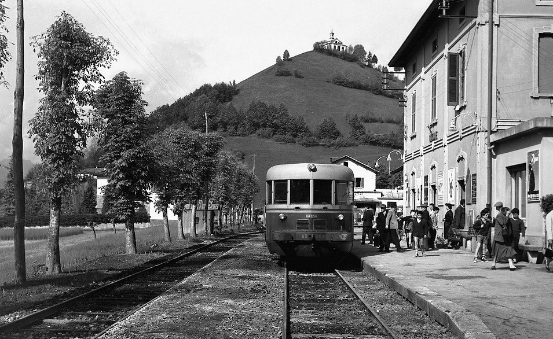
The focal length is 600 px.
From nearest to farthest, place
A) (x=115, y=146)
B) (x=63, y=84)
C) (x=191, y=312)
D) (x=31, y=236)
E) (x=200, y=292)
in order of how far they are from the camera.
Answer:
(x=191, y=312) < (x=200, y=292) < (x=63, y=84) < (x=115, y=146) < (x=31, y=236)

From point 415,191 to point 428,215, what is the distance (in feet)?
43.6

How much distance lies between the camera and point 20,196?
48.2 feet

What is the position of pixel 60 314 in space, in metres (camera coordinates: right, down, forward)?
(-3.68, 2.48, 10.17)

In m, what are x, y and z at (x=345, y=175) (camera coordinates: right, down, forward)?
(2.10, 0.19, 18.27)

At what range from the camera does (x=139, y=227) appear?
70.9 metres

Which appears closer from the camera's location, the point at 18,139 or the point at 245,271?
the point at 18,139

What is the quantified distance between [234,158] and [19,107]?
4663 centimetres

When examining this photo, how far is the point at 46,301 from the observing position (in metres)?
11.4

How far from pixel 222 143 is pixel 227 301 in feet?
95.3

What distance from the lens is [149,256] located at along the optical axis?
74.8 feet

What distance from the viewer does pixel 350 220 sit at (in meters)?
17.9

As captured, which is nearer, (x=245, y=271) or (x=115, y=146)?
(x=245, y=271)

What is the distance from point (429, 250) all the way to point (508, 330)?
16.5 m

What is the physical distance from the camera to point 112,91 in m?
23.2

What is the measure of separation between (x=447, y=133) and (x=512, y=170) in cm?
630

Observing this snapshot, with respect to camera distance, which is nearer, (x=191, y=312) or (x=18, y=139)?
(x=191, y=312)

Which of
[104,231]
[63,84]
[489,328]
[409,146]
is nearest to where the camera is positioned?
[489,328]

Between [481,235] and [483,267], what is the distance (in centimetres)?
146

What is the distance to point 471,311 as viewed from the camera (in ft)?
31.7

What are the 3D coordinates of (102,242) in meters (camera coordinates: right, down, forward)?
(-10.35, 4.32, 35.49)

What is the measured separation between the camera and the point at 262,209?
68.9 meters

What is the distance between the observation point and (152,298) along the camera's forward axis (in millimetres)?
12269
